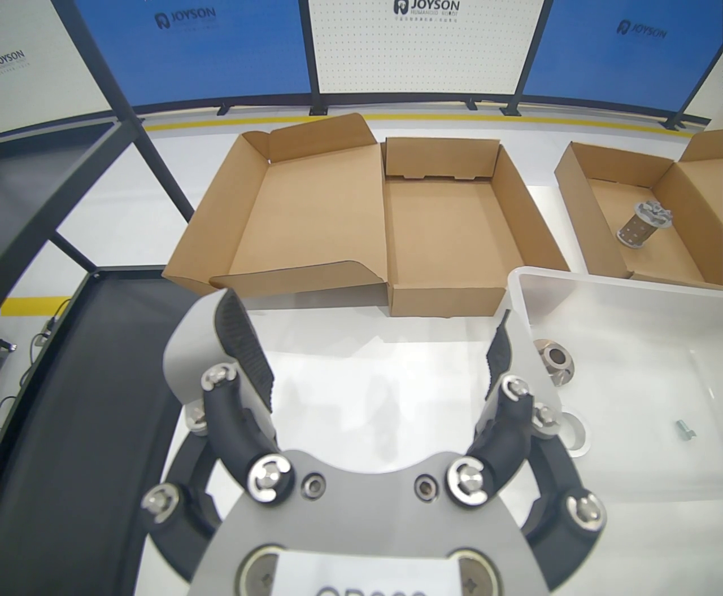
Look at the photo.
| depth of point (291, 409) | 30 cm |
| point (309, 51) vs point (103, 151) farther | Point (309, 51) |
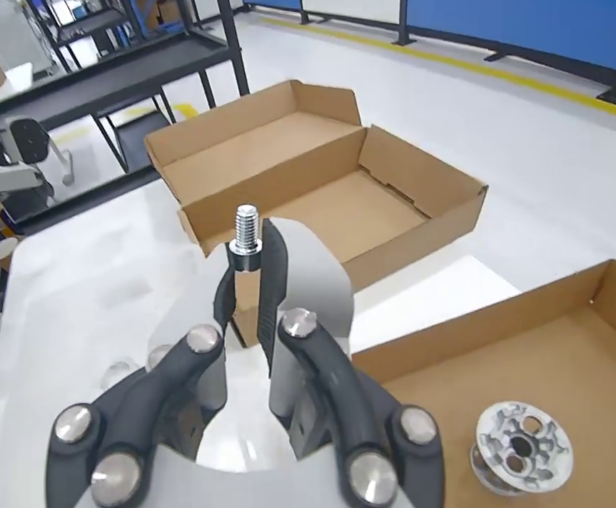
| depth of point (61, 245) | 52 cm |
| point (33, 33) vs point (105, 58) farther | Point (33, 33) |
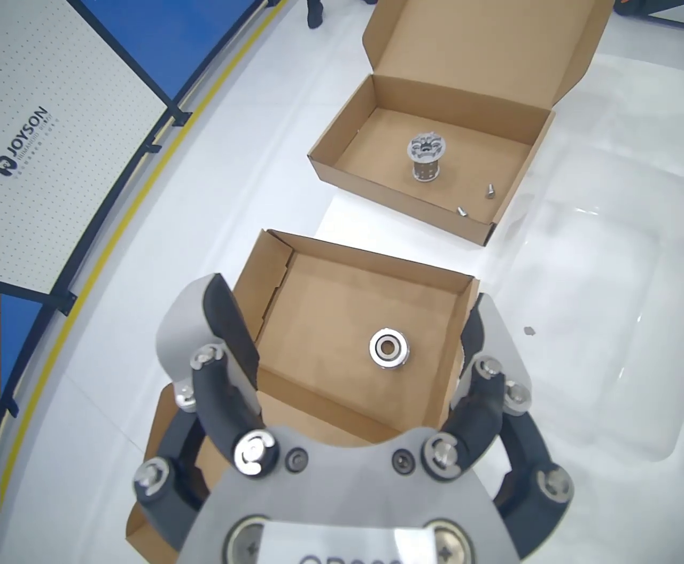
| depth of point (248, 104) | 142 cm |
